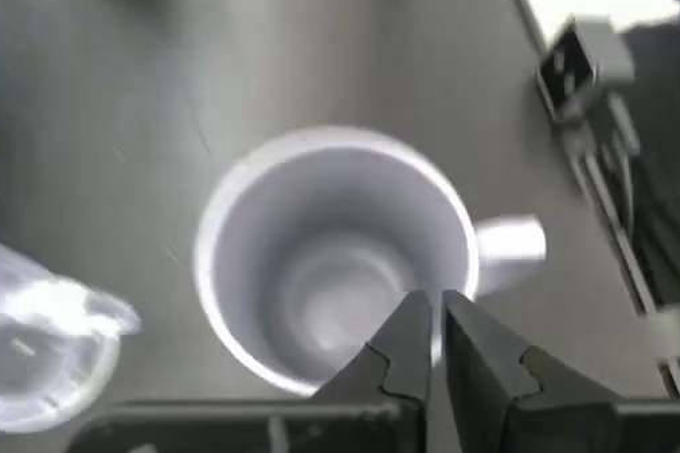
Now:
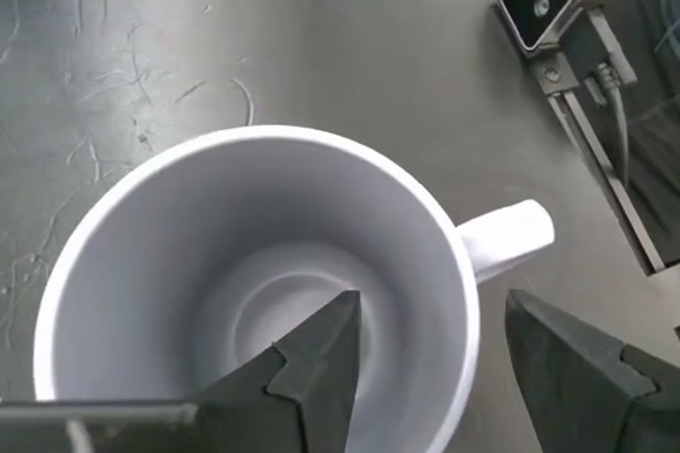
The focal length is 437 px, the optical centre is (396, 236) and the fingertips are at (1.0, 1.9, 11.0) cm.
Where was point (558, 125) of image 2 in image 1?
[576, 184]
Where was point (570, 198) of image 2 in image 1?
[580, 242]
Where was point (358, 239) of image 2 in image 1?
[397, 235]
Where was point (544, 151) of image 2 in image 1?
[563, 202]
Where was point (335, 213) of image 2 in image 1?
[383, 216]
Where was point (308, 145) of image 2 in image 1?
[372, 157]
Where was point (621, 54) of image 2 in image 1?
[630, 129]
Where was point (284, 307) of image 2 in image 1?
[330, 289]
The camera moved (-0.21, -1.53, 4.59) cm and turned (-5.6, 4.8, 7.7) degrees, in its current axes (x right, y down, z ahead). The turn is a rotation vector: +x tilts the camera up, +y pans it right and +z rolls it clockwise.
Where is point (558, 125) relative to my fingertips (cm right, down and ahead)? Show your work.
Same point in image 1: (576, 184)
Lens distortion: small
With the camera's turn undone = (576, 184) rotated by (5.6, -4.8, -7.7) degrees = (526, 121)
Parallax in x = 526 - 558 = -32 px
Pixels from centre = 526 - 396 = 130 px
Depth = (focal length × move right - pixels from centre × move ahead) / parallax = (437 × (-0.21) - 130 × 4.59) / (-32) = (-91.77 - 596.7) / (-32) = -688.47 / (-32) = 21.5 cm
Right of the camera = (x - centre x) × depth / focal length = (558 - 396) × 21.5 / 437 = 8.0 cm
Down from the camera = (y - centre y) × depth / focal length = (125 - 236) × 21.5 / 437 = -5.5 cm
From the fingertips = (right, down, depth) - fingertips = (8.0, -5.5, 21.5) - (1.0, 1.9, 11.0) = (7.0, -7.4, 10.5) cm
Between the fingers? no
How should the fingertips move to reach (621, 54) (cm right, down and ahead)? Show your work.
Same point in image 1: (630, 129)
Lens distortion: small
With the camera's turn undone = (630, 129) rotated by (5.6, -4.8, -7.7) degrees = (573, 60)
Parallax in x = 573 - 621 = -48 px
Pixels from centre = 573 - 396 = 177 px
Depth = (focal length × move right - pixels from centre × move ahead) / parallax = (437 × (-0.21) - 177 × 4.59) / (-48) = (-91.77 - 812.43) / (-48) = -904.2 / (-48) = 18.8 cm
Right of the camera = (x - centre x) × depth / focal length = (621 - 396) × 18.8 / 437 = 9.7 cm
Down from the camera = (y - centre y) × depth / focal length = (54 - 236) × 18.8 / 437 = -7.8 cm
From the fingertips = (right, down, depth) - fingertips = (9.7, -7.8, 18.8) - (1.0, 1.9, 11.0) = (8.7, -9.7, 7.8) cm
Between the fingers? no
